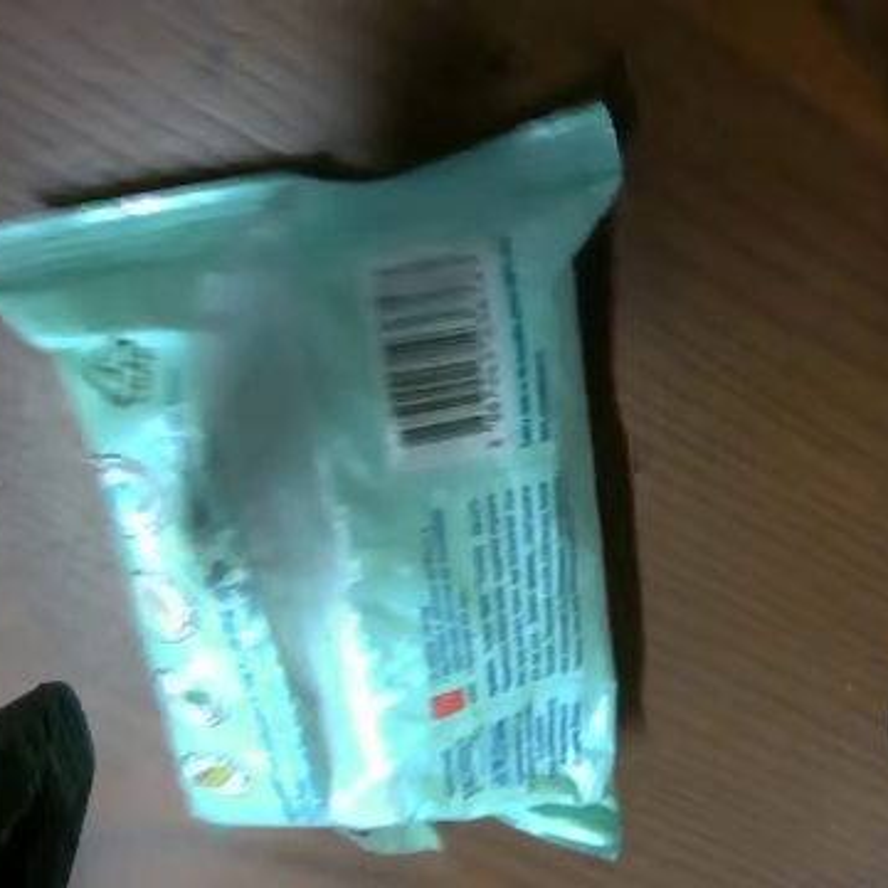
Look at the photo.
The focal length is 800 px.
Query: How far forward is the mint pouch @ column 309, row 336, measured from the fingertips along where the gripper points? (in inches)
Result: The axial distance from the jaws to the mint pouch @ column 309, row 336 is 0.9in.
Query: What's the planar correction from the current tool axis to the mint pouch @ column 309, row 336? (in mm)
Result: The sideways and vertical offset from the gripper's axis to the mint pouch @ column 309, row 336 is 20mm to the left and 41mm up.
